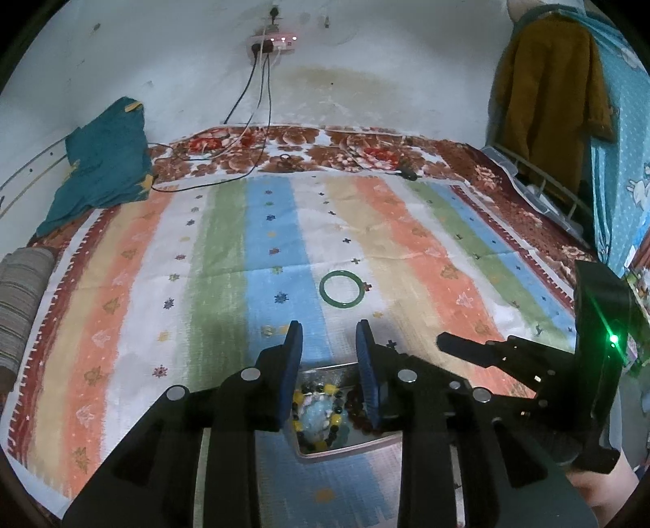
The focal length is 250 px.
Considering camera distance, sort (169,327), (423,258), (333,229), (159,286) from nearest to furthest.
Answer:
1. (169,327)
2. (159,286)
3. (423,258)
4. (333,229)

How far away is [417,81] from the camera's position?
0.83 metres

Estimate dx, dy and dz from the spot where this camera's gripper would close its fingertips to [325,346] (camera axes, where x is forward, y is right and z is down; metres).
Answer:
(0.201, -0.006, 0.073)

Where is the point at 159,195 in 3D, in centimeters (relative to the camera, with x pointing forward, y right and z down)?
(57.4, -48.7, -20.9)

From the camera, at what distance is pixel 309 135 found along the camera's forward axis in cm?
87.4

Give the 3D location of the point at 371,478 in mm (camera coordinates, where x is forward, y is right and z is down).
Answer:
(196, 46, 227)

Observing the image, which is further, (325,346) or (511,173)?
(511,173)

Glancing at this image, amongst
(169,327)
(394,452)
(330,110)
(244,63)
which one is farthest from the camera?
(330,110)

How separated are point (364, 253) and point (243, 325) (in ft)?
0.86

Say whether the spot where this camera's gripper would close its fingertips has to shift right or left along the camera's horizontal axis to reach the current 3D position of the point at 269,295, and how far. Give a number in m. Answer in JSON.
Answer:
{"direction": "left", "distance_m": 0.094}

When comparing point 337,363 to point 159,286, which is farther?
point 159,286

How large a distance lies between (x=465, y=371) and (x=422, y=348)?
0.259ft

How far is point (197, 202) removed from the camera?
55.7 cm

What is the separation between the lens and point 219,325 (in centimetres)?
32.8

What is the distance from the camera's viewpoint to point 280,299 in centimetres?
38.0

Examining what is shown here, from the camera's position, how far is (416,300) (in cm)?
40.8

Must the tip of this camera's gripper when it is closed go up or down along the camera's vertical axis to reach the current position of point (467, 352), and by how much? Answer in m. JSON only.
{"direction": "down", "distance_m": 0.032}

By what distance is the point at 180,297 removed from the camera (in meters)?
0.35

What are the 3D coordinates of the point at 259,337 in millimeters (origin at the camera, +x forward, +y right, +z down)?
(327, -96, 96)

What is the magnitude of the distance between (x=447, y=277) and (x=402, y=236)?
0.14m

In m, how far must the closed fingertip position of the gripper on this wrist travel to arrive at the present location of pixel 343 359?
0.21

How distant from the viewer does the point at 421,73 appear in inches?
31.48

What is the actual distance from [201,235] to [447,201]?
71.8cm

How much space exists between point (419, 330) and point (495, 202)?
0.81m

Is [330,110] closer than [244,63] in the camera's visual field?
No

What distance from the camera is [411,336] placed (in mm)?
353

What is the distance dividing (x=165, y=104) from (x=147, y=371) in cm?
99.0
